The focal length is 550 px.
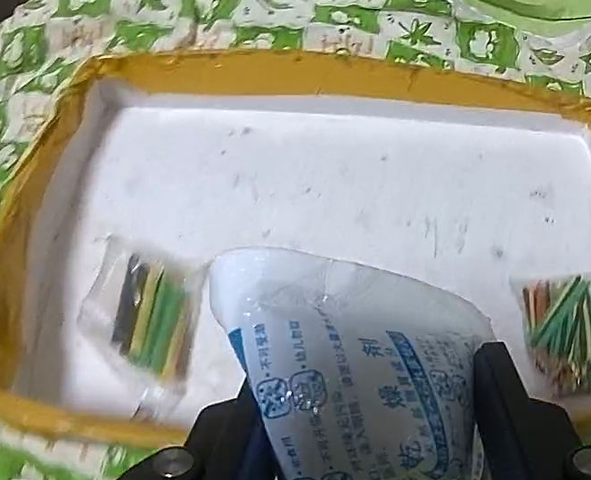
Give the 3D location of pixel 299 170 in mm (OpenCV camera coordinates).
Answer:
(2, -35, 273)

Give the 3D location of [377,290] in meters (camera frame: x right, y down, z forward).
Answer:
(0.016, 0.010, 0.110)

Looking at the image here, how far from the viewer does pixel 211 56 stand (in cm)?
26.6

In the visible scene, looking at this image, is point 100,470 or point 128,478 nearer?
point 128,478

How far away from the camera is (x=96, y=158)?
27.0cm

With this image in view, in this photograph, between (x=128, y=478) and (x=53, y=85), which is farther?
(x=53, y=85)

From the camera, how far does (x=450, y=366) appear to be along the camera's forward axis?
10.6cm

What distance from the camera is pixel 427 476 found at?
0.093 metres

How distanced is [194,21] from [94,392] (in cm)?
23.8

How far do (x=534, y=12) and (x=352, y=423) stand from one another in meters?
0.372

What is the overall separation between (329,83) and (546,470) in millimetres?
238

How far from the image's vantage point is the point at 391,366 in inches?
3.93

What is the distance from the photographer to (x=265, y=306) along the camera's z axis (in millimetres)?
102

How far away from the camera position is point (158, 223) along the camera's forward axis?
25.1cm

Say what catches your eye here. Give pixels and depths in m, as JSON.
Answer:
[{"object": "white-and-blue desiccant packet", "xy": [360, 372], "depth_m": 0.097}]

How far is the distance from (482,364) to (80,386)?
16.0 centimetres

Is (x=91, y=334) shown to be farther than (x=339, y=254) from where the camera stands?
No

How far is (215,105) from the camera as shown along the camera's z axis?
290 millimetres
